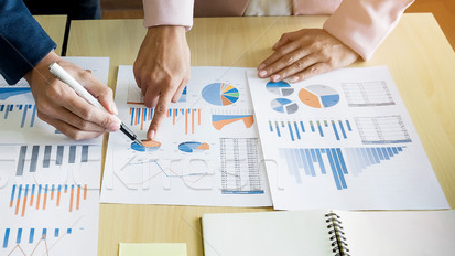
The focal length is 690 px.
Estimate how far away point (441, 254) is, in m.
0.67
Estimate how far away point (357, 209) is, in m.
0.71
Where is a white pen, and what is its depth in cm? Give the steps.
Pixel: (87, 96)
Endpoints: (50, 64), (142, 145)
Size in the image = √((142 - 50)² + (145 - 64)²) = 123 px
Real size ≈ 13.7 cm
Depth = focal length × real size / size in the image = 690 × 13.7 / 123 = 76.9 cm
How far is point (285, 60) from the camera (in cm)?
86.6
